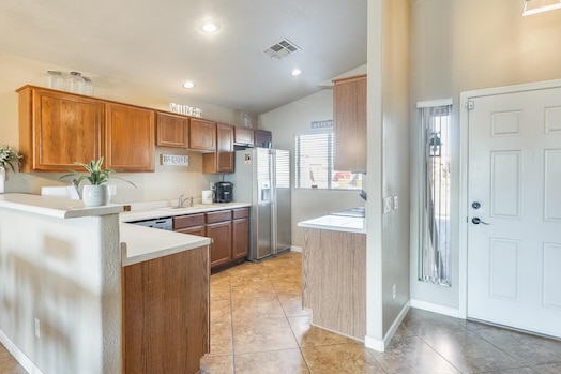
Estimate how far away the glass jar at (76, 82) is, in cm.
305.1
